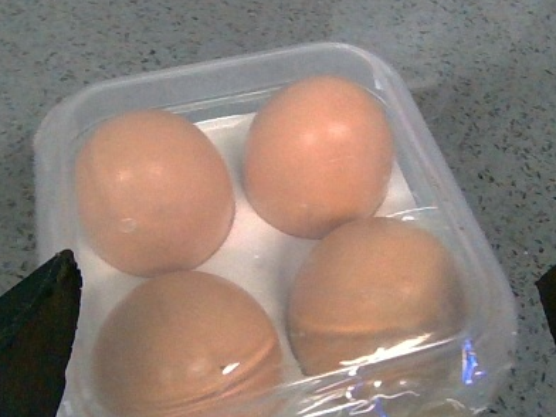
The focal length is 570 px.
what move in the camera's directions, left/right, up/down and forward/back, gets the egg at [319, 143] to where the box at [348, 399] is?
A) 4 mm right, 54 mm up, 22 mm back
B) 4 mm right, 54 mm down, 22 mm back
B
Is the egg too wide for a parallel gripper with a 80 mm stroke?
A) No
B) Yes
A
